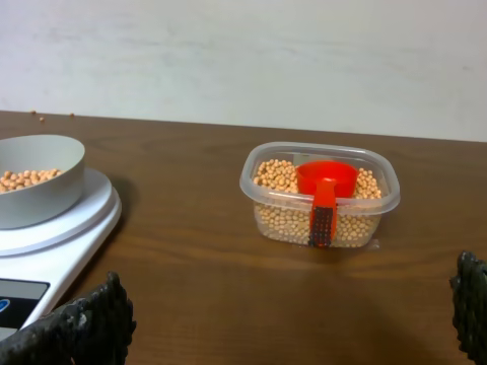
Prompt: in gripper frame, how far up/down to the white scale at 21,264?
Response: Down by 112 millimetres.

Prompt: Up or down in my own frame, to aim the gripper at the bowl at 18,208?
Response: Down.

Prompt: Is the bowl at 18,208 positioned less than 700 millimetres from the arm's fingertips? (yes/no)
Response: Yes.

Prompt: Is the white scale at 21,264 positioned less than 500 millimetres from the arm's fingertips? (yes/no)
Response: Yes.

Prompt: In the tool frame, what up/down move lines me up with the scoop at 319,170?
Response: Down by 70 millimetres.

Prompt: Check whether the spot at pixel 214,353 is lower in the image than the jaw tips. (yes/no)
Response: Yes.

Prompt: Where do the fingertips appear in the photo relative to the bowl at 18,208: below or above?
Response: Below.

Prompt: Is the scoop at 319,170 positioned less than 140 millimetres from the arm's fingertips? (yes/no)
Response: No.

